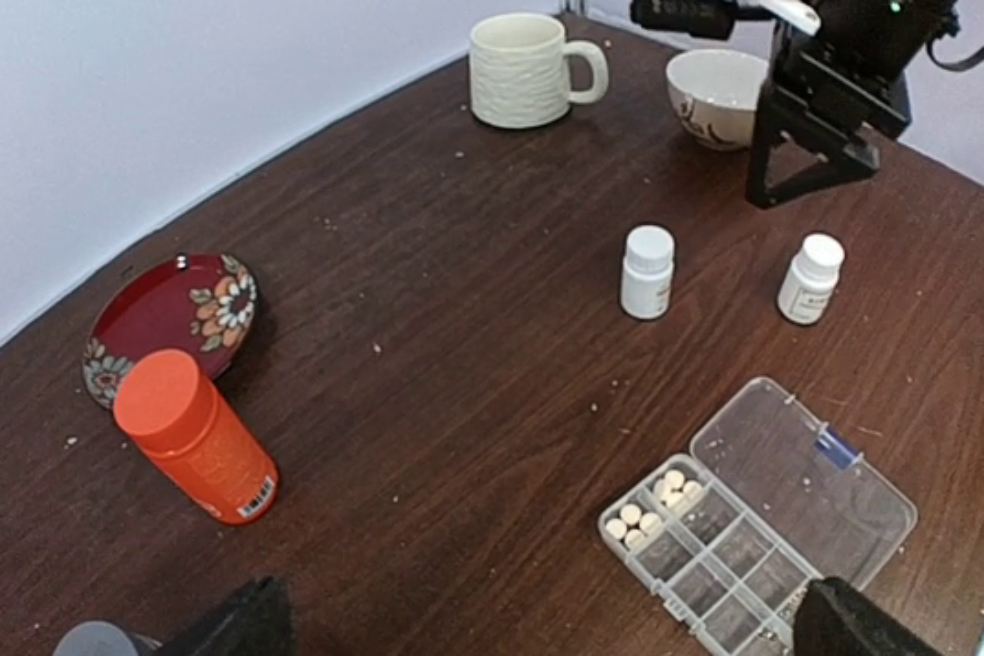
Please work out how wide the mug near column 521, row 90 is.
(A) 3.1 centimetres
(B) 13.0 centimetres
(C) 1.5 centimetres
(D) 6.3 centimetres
B
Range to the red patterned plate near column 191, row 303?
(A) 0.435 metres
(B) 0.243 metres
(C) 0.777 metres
A
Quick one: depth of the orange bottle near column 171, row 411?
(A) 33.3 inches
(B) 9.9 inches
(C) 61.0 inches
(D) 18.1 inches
B
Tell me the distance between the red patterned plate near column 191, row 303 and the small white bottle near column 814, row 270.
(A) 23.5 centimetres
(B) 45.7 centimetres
B
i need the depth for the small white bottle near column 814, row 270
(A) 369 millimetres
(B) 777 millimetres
A
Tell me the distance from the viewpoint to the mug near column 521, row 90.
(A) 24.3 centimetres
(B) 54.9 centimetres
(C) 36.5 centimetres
B
